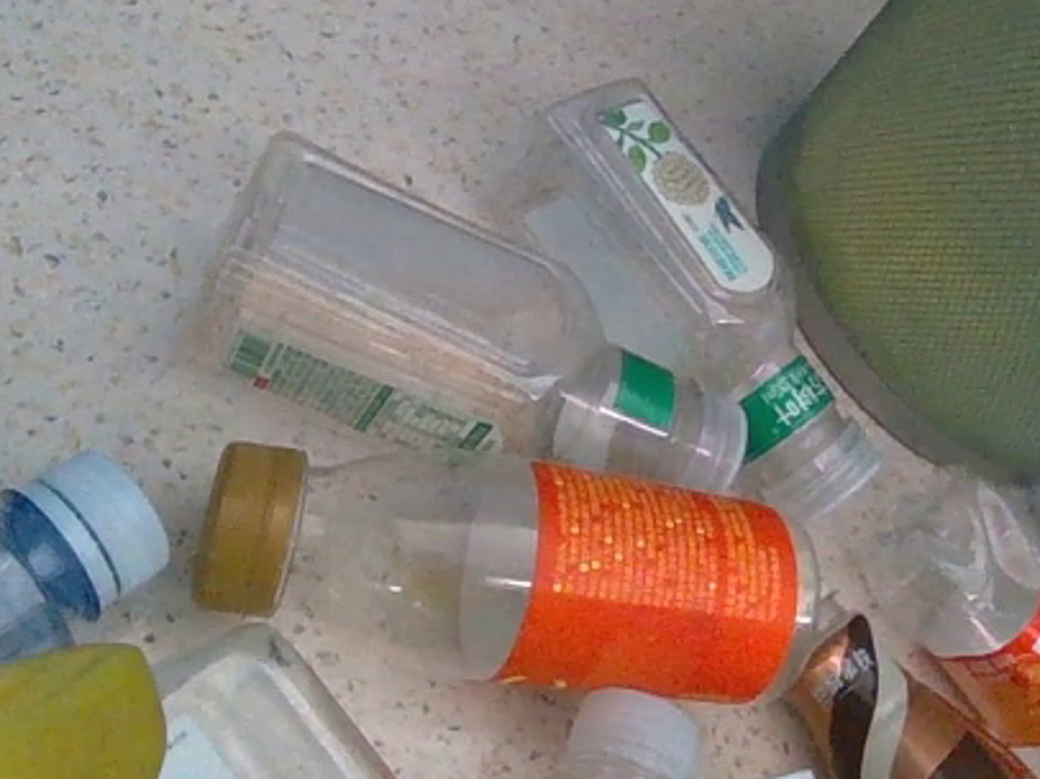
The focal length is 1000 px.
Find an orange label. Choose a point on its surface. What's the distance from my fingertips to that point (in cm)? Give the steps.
Where the fingertips would meet: at (646, 700), depth ≈ 9.3 cm
Orange label: at (664, 590), depth ≈ 25.0 cm
Forward = object depth − fingertip depth = 25.0 − 9.3 = 15.7 cm
Right of the fingertips ≈ 0.7 cm
Down from the fingertips ≈ 3.0 cm
Total distance = √(forward² + right² + down²) = √(15.7² + 0.7² + 3.0²) = 16.0 cm
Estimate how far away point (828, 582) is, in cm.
35.9
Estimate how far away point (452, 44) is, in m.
0.396
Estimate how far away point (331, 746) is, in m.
0.199
